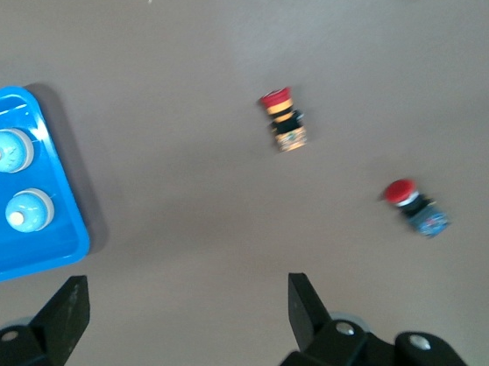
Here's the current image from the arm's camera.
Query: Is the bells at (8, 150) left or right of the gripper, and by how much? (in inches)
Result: 10.3 to the left
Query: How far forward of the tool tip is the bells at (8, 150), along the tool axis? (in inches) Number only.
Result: 12.0
